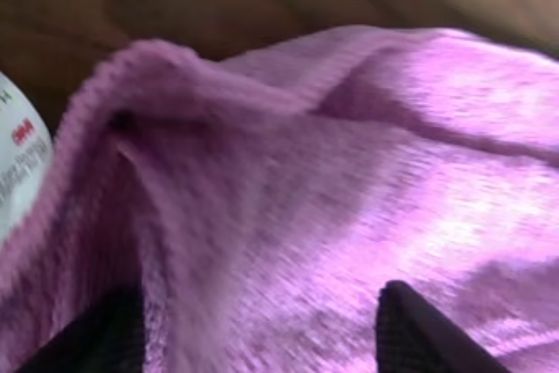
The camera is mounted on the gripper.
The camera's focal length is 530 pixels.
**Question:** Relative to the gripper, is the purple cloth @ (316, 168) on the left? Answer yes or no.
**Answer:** No

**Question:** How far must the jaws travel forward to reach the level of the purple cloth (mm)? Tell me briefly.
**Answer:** Around 32 mm forward.

